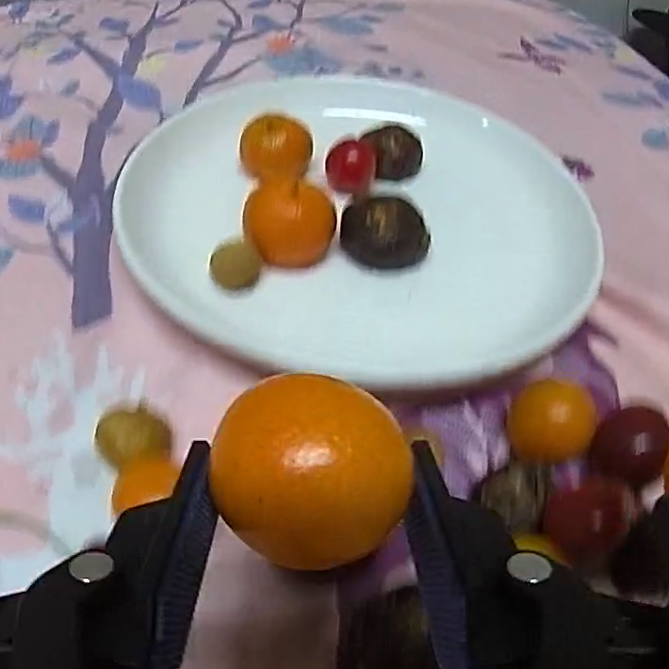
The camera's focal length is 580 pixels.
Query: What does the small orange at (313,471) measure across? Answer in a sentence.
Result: My estimate is 1.5 in.
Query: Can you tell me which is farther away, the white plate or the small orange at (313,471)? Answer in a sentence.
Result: It's the white plate.
